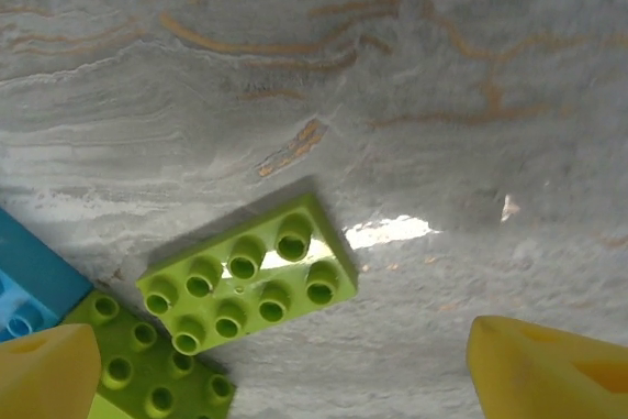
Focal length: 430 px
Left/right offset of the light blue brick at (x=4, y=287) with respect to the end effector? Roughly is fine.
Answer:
For the light blue brick at (x=4, y=287): 87 millimeters left.
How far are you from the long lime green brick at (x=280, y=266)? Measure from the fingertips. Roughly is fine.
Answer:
About 32 millimeters from the long lime green brick at (x=280, y=266).
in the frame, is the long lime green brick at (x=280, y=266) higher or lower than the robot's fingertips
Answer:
The long lime green brick at (x=280, y=266) is higher in the frame.
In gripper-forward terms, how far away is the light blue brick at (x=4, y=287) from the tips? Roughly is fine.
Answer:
37 millimeters more.
